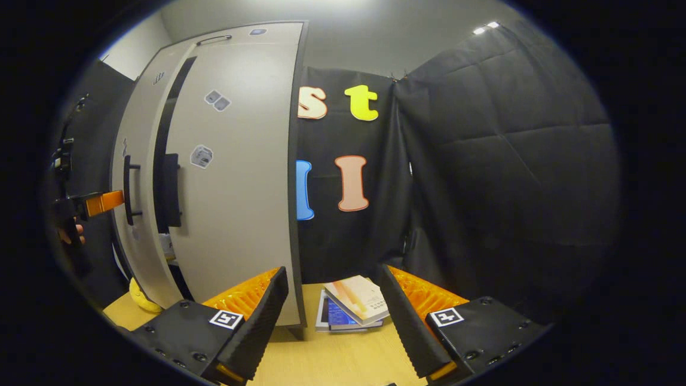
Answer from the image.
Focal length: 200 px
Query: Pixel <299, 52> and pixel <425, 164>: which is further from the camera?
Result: pixel <425, 164>
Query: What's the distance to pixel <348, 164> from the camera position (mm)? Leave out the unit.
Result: 967
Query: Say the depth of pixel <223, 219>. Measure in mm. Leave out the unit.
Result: 297
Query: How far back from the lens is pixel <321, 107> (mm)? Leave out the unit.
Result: 922
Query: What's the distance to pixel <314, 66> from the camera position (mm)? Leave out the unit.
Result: 901
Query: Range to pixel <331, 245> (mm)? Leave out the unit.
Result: 966
